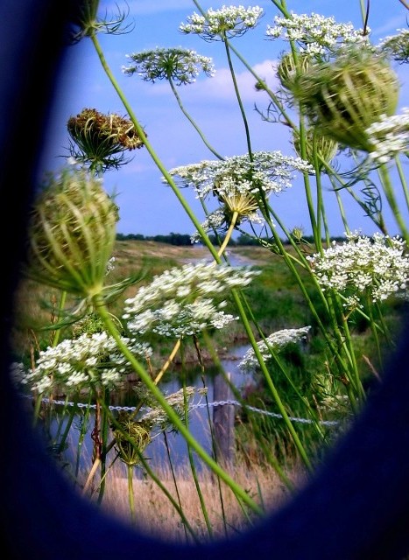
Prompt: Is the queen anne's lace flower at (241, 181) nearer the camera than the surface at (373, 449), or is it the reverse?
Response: surface at (373, 449)

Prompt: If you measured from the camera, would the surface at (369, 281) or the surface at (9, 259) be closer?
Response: surface at (9, 259)

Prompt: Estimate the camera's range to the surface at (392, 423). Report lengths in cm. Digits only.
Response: 51.3

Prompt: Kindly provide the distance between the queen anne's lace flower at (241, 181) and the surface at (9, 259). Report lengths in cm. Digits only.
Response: 22.8

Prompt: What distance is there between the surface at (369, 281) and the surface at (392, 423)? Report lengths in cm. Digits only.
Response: 28.0

